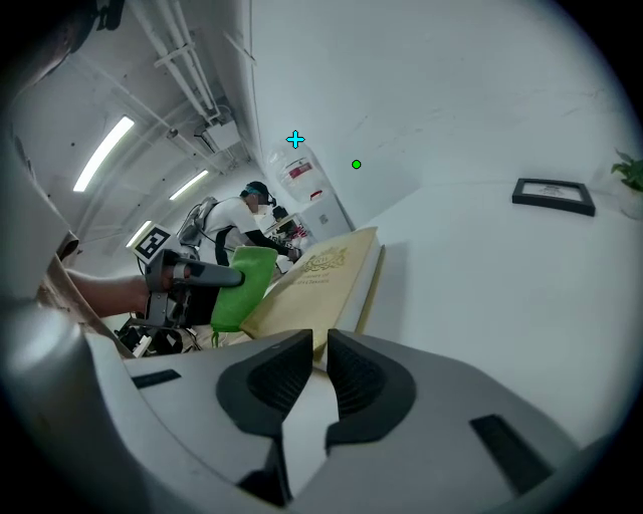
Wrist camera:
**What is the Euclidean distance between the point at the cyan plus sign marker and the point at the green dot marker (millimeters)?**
746 mm

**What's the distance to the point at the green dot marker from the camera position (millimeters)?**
683 mm

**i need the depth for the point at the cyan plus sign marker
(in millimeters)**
1083 mm

